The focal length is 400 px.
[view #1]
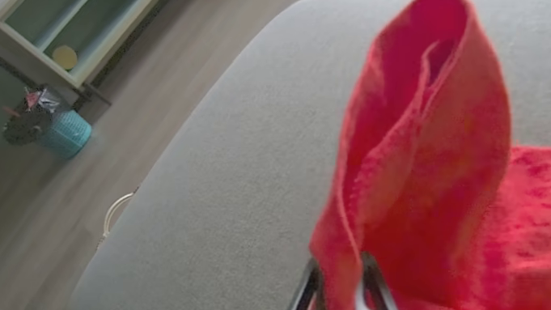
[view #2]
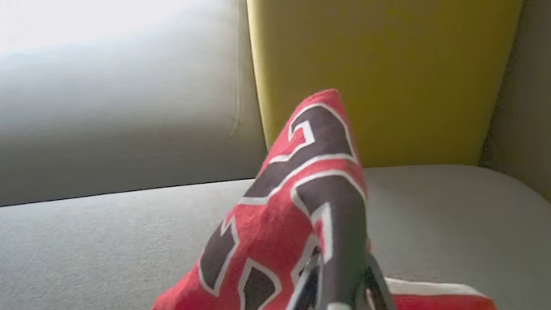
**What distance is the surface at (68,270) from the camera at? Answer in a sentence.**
The range from the camera to the surface at (68,270) is 34.4 centimeters.

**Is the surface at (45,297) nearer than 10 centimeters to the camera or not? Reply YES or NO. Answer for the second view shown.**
NO

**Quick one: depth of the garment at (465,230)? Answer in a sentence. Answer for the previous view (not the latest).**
The garment at (465,230) has a depth from the camera of 12.0 centimeters.

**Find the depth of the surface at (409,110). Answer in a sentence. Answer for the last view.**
In camera coordinates, the surface at (409,110) has a depth of 51.5 centimeters.

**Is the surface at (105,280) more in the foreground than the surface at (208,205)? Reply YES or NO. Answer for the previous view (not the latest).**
NO

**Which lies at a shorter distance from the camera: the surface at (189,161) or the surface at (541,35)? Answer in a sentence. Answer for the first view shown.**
Of the two, the surface at (189,161) and the surface at (541,35), the one nearest the camera is the surface at (541,35).

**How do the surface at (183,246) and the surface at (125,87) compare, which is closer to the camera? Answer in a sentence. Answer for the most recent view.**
From the camera's viewpoint, the closer of the surface at (183,246) and the surface at (125,87) is the surface at (183,246).

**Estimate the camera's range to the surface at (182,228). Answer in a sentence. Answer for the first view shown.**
In camera coordinates, the surface at (182,228) has a depth of 39.4 centimeters.

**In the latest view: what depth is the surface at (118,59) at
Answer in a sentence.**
In camera coordinates, the surface at (118,59) has a depth of 81.2 centimeters.

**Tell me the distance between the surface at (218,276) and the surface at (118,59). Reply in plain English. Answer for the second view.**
Straight-line distance, the surface at (218,276) to the surface at (118,59): 75.0 centimeters.

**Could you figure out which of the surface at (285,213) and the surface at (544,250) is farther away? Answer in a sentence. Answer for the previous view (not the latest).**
As for the surface at (285,213) and the surface at (544,250), the farther away is the surface at (285,213).

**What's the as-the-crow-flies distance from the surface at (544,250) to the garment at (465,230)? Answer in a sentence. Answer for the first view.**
The garment at (465,230) lies at a distance from the surface at (544,250) of about 4.8 centimeters.

